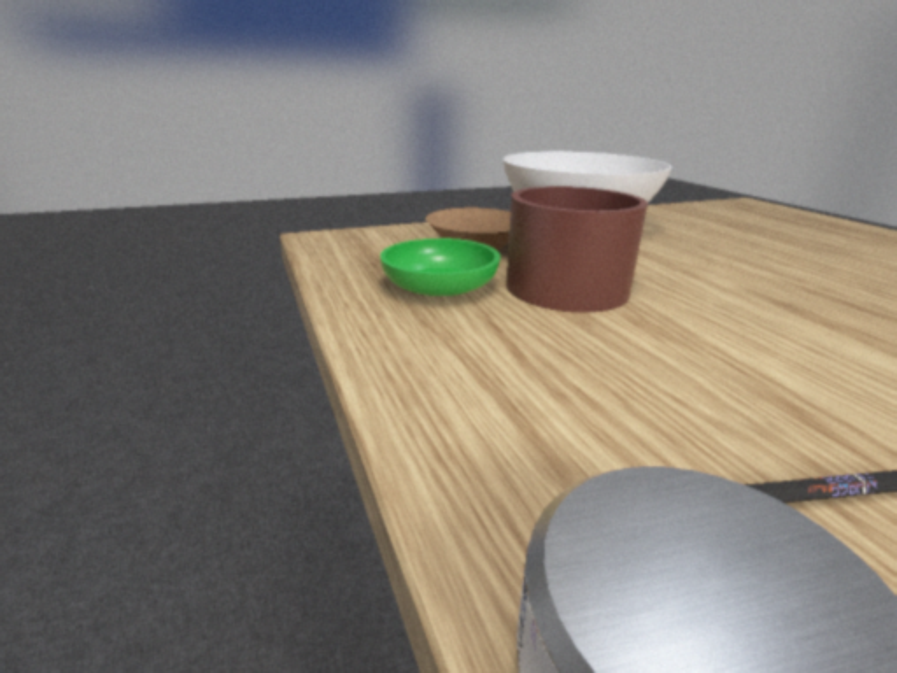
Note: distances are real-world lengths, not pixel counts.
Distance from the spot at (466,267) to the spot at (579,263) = 10 cm
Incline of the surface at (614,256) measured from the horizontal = 90°
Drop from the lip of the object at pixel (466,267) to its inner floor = 2 cm
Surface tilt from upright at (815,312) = 90°
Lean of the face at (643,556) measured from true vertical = 90°
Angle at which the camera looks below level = 26°
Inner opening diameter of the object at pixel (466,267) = 8 cm
